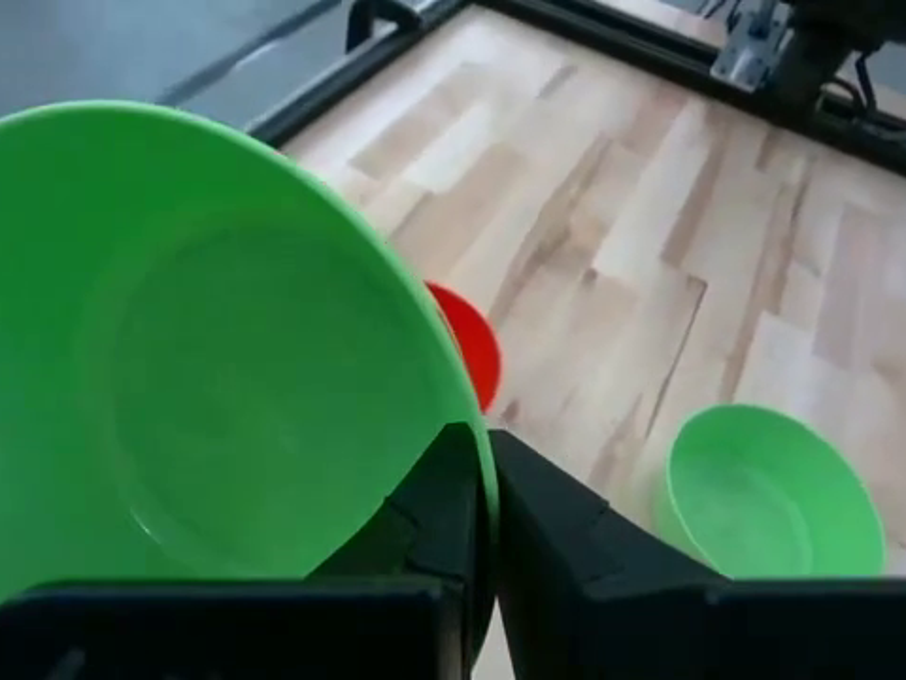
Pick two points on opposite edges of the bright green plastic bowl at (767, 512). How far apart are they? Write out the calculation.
Physical size ≈ 12.2 cm
Edges: (659, 491), (867, 491)
Size in the image = 867 − 659 = 208 px
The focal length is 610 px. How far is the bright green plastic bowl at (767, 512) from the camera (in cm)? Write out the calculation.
Depth = focal length × physical size ÷ size in the image = 610 × 12.2 ÷ 208 = 35.8 cm
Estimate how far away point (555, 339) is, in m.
0.439
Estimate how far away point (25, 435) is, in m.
0.142
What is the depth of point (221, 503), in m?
0.154
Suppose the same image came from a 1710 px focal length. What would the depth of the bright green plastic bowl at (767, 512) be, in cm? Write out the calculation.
Depth = focal length × physical size ÷ size in the image = 1710 × 12.2 ÷ 208 = 100.3 cm
